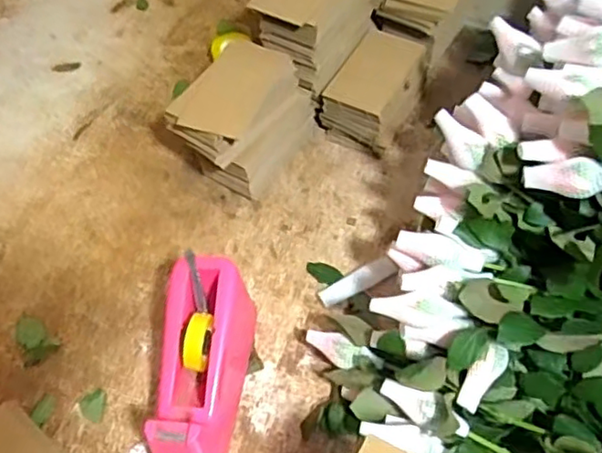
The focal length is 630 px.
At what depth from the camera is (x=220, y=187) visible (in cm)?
80.4

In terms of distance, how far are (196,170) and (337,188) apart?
0.614 feet

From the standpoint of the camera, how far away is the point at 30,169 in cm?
83.2

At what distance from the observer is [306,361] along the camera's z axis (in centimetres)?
66.9

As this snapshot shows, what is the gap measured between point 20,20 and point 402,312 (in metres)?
0.828

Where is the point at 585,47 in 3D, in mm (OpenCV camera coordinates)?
(241, -152, 531)

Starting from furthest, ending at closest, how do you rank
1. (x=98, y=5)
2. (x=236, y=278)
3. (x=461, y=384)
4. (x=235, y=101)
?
(x=98, y=5)
(x=235, y=101)
(x=236, y=278)
(x=461, y=384)

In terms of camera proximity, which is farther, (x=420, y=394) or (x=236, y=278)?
(x=236, y=278)

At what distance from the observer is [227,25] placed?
99.2 centimetres

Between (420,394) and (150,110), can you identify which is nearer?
(420,394)

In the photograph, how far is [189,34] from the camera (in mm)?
983

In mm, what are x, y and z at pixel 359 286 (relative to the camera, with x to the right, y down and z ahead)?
(66, 67, 702)

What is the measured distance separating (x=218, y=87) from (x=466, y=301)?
0.364 m

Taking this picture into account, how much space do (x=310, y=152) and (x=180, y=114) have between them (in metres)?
0.198

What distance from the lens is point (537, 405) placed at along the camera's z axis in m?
0.563

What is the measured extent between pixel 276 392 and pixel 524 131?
35.5 cm

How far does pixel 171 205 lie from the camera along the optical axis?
787mm

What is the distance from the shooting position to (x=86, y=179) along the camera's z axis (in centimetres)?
82.1

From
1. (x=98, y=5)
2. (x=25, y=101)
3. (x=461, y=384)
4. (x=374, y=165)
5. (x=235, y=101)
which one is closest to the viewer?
(x=461, y=384)

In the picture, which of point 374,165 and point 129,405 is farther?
point 374,165

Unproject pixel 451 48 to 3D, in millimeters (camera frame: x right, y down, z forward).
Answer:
(221, -260, 915)

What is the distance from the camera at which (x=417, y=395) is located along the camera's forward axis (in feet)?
1.833

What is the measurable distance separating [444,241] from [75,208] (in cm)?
47.1
